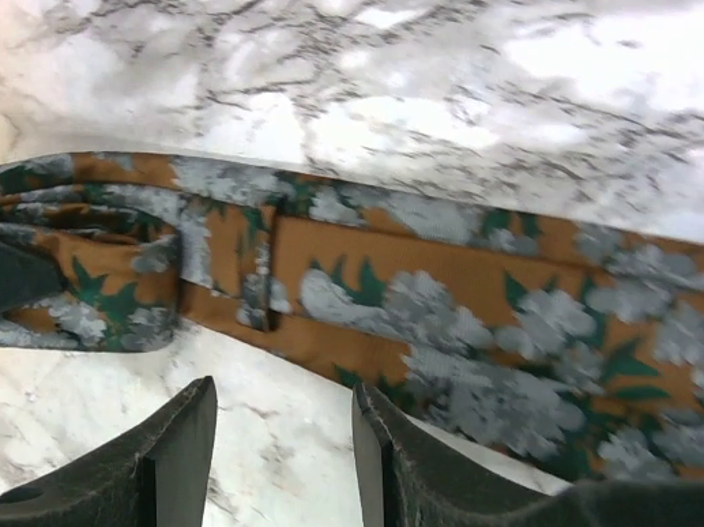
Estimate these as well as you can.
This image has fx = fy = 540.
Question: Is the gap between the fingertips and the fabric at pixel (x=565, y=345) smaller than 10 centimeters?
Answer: Yes

